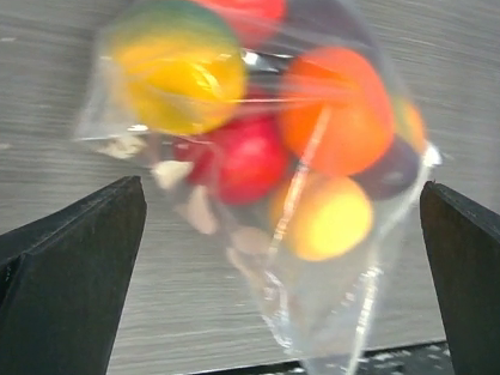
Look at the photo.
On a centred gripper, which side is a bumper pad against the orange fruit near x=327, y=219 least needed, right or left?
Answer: left
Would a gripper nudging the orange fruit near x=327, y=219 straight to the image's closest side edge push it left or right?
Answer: right
